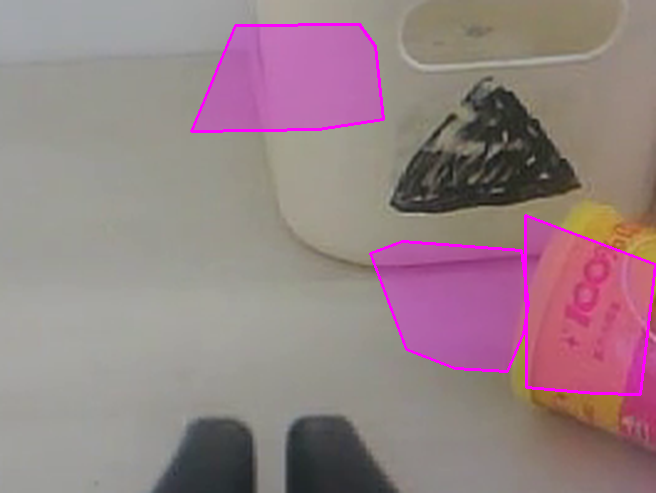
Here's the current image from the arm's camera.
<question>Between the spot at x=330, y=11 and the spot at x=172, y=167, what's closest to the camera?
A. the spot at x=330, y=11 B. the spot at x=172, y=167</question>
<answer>A</answer>
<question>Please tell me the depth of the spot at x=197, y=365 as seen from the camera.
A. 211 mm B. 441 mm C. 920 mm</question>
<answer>B</answer>
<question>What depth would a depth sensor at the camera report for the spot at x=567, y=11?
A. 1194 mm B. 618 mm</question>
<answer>B</answer>
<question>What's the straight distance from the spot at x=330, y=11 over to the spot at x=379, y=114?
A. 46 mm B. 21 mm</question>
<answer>A</answer>
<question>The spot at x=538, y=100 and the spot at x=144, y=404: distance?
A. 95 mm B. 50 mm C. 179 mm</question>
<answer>C</answer>
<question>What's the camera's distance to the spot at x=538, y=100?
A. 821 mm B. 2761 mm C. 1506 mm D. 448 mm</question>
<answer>D</answer>
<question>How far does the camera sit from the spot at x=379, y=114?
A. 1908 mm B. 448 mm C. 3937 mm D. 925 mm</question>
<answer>B</answer>
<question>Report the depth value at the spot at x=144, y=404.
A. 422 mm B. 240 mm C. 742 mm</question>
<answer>A</answer>
